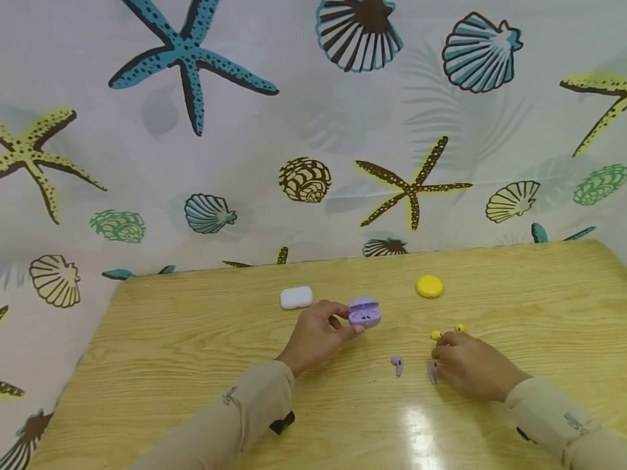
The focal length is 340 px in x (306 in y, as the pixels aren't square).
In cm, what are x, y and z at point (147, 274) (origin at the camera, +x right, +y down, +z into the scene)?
(-33.6, 9.0, 72.9)

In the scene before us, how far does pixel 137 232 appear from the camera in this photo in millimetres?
646

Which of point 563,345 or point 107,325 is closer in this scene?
point 563,345

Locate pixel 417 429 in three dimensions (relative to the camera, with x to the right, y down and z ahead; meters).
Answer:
(0.143, 0.295, 0.459)

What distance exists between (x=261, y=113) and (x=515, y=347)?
21.19 inches

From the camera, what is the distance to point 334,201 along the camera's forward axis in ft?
1.894

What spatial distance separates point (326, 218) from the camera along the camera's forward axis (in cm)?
60.8

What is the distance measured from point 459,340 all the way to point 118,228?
60.0cm

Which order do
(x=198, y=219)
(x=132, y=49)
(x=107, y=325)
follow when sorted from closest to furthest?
(x=132, y=49), (x=198, y=219), (x=107, y=325)

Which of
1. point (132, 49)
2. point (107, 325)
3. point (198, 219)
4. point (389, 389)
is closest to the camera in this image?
point (132, 49)

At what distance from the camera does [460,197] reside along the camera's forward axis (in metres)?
0.573

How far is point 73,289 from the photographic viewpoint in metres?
0.606

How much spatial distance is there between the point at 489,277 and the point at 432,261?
0.361 feet

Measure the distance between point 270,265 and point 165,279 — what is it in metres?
0.212

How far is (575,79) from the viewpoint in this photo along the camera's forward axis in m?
0.410

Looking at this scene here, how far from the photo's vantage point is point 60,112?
0.469m

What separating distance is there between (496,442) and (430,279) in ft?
0.909

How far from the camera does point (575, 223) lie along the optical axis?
2.058 feet

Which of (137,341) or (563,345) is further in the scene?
(137,341)

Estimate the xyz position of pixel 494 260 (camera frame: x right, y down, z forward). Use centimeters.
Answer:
(36.1, 5.7, 64.9)

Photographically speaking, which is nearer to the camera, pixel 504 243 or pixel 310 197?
pixel 310 197

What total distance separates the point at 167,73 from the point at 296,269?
43.1 centimetres

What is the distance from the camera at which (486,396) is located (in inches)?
16.57
